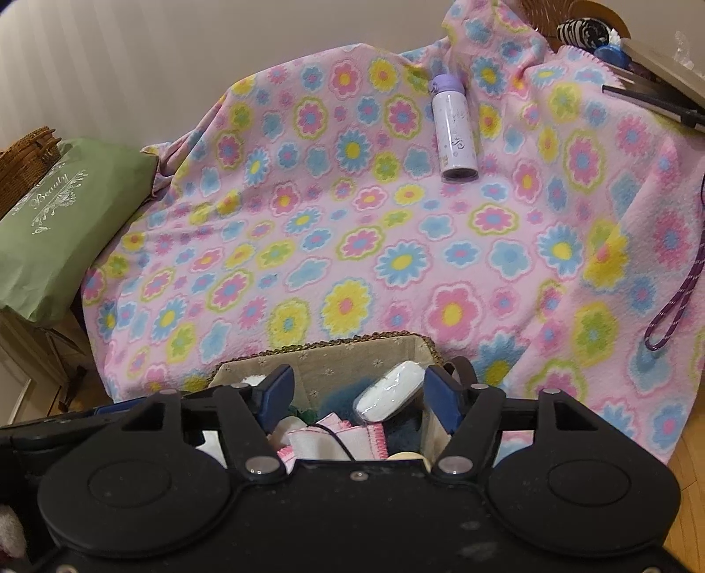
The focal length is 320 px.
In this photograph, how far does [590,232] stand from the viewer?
27.9 cm

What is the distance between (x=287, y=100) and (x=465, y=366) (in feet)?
1.84

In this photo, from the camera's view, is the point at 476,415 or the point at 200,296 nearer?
the point at 476,415

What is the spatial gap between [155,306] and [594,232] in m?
0.59

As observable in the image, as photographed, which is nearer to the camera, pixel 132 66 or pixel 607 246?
pixel 607 246

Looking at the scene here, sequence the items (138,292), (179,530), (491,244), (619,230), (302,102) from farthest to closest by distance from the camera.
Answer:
1. (302,102)
2. (138,292)
3. (491,244)
4. (619,230)
5. (179,530)

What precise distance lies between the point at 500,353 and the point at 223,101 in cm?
65.4

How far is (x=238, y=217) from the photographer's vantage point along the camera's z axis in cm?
58.7

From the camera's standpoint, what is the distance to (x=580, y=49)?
28.2 centimetres

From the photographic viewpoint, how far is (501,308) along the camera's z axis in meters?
0.30

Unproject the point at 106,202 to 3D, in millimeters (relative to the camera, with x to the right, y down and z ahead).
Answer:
(-505, -173, 490)

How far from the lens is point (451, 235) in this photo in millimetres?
403

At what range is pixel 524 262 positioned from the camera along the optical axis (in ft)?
1.06

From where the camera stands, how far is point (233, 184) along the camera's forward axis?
23.62 inches

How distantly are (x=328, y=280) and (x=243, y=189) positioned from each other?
0.33 metres

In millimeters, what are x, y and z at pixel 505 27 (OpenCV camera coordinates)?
(236, -432, 374)

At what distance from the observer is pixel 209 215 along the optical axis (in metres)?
0.59

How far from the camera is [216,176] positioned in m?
0.60

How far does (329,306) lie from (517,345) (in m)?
0.20

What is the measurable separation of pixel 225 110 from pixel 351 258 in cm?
41.6

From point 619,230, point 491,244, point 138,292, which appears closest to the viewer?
point 619,230

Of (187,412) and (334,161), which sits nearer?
(187,412)

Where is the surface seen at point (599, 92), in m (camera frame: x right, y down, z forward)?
(0.260, -0.217, 0.240)
